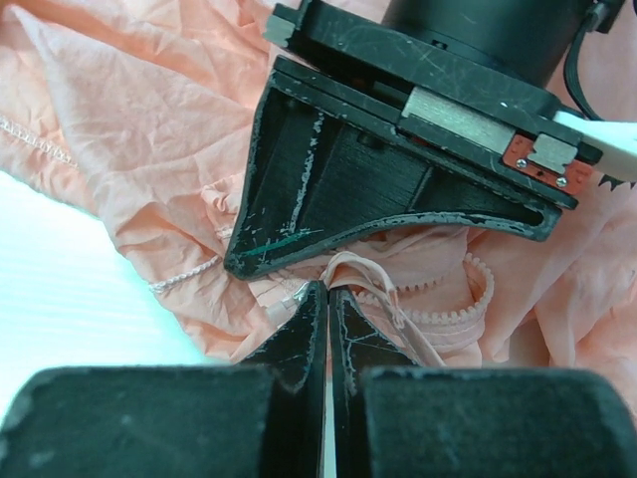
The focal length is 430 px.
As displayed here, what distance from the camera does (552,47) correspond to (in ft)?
0.383

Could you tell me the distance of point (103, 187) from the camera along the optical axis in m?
0.163

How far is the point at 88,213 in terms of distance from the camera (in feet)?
0.612

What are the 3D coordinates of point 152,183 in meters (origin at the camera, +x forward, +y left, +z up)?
(0.173, 0.065, 0.022)

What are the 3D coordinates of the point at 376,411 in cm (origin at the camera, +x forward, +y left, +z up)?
(3.2, -0.4, -1.3)

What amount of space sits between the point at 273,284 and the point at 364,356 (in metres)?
0.092

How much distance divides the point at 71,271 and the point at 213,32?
130 millimetres

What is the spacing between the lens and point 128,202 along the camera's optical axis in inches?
6.41

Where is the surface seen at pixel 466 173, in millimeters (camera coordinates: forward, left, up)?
(117, -41, 18)

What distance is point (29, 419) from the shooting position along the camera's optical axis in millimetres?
33

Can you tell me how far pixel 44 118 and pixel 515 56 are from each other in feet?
0.598

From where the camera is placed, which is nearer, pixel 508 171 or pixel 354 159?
pixel 508 171

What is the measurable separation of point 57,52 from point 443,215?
155mm

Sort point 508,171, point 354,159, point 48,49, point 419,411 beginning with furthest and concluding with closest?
1. point 48,49
2. point 354,159
3. point 508,171
4. point 419,411

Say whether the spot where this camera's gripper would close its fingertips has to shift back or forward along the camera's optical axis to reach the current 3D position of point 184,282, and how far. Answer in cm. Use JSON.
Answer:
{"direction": "forward", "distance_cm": 2.0}

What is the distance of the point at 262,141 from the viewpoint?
5.91 inches

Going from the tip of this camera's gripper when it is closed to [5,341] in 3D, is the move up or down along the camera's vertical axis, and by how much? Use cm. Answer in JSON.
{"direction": "down", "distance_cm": 2.2}

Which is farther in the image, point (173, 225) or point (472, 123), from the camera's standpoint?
point (173, 225)

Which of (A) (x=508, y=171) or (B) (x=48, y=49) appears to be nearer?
(A) (x=508, y=171)

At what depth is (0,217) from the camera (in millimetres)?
177

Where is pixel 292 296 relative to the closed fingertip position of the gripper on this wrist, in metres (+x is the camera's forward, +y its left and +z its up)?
(0.017, 0.014, -0.005)

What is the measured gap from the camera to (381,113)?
123 millimetres

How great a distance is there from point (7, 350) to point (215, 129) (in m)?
0.120

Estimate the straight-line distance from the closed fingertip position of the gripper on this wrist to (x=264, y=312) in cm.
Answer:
3.8

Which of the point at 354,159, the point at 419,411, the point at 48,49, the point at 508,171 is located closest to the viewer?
the point at 419,411

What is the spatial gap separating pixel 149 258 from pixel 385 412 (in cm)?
15.4

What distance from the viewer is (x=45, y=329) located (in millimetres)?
172
